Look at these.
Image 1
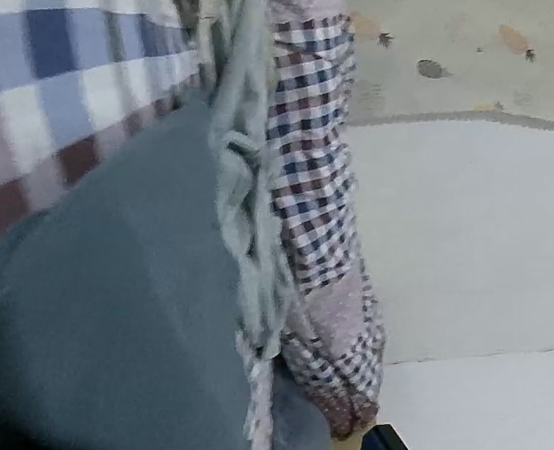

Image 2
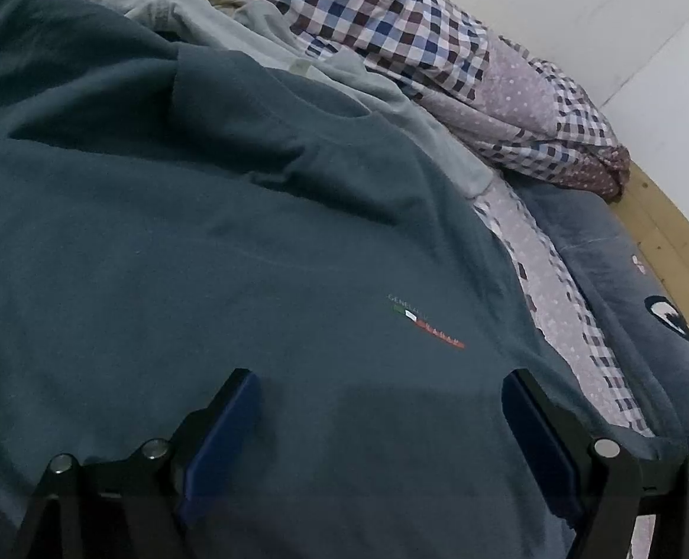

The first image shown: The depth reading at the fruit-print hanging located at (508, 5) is 1200 mm.
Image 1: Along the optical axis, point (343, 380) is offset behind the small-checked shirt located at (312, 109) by 382 mm.
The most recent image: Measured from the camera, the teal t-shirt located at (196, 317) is 137 mm away.
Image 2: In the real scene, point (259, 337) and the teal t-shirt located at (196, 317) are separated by 28 mm, point to point.
